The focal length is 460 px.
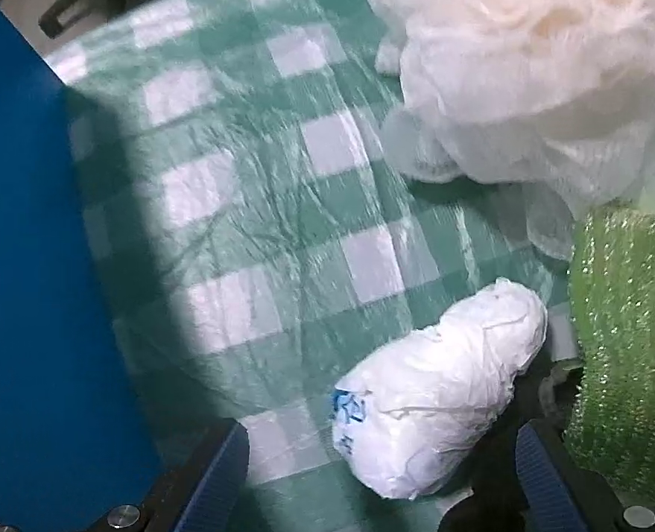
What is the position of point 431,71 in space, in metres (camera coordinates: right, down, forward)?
(0.032, -0.063, 0.135)

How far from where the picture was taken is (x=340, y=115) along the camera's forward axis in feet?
0.696

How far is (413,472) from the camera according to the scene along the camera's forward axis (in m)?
0.138

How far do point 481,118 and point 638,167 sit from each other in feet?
0.205

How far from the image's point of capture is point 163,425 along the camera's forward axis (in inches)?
7.30

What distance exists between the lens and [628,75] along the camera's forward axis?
0.114 meters

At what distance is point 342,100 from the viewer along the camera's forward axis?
21.4 cm

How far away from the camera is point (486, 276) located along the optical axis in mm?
190

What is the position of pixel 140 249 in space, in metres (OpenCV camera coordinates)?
(-0.089, -0.009, 0.204)

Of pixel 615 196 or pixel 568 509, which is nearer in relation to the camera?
pixel 568 509

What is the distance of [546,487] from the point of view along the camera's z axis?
82 mm

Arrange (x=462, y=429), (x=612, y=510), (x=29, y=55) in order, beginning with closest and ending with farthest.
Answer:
(x=612, y=510), (x=462, y=429), (x=29, y=55)

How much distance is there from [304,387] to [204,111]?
143 millimetres

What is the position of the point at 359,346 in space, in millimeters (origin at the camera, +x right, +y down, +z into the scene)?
(13, 33, 187)

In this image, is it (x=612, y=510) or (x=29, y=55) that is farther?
(x=29, y=55)

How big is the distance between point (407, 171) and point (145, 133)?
13.5cm

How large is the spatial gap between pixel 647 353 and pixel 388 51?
0.598 ft

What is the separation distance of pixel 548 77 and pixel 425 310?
4.19 inches

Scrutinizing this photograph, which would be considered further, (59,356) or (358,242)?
(358,242)

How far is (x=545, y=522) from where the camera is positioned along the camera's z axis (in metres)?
0.079

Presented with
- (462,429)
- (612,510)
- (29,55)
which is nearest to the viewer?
(612,510)

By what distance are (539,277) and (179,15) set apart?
9.65 inches

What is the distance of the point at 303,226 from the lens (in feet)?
0.659
